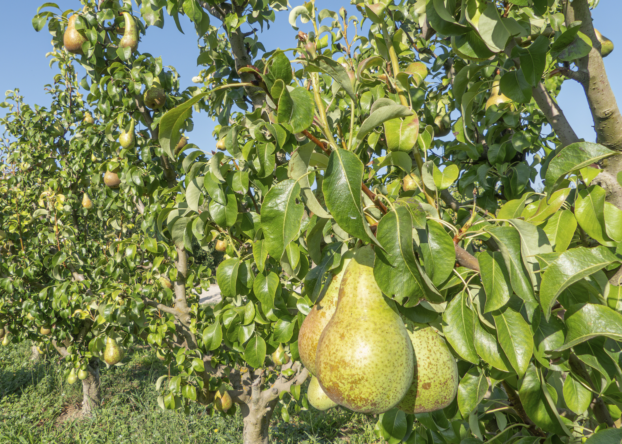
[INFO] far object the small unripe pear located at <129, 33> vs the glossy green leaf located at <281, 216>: the small unripe pear
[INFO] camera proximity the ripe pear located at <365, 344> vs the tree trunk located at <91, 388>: the ripe pear
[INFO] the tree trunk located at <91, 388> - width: 8.3 centimetres
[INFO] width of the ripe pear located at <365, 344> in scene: 7.6 centimetres
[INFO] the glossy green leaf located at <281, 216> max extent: 6.4 centimetres
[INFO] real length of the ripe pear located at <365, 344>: 13.6 centimetres
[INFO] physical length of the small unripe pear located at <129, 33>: 9.3 centimetres
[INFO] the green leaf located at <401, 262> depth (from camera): 33.4 centimetres
